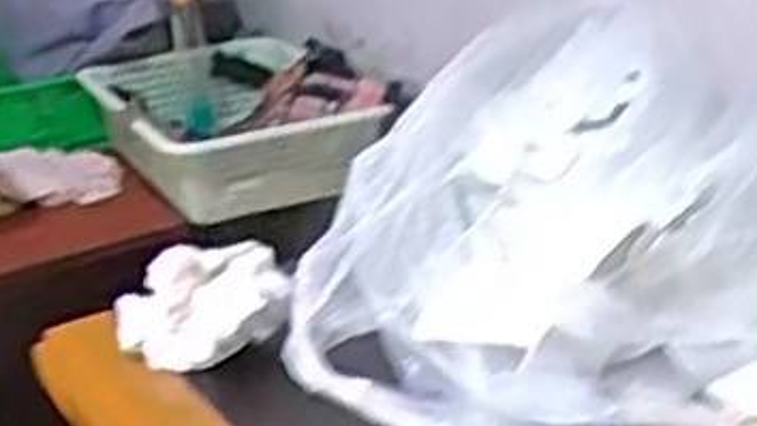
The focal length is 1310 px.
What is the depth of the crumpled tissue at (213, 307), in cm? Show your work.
Edge pixels: (113, 307), (289, 307)
Real span ~ 9.5 cm
Apparent span = 289 - 113 = 176 px
Depth = focal length * real span / apparent span = 1310 * 9.5 / 176 = 70.7 cm
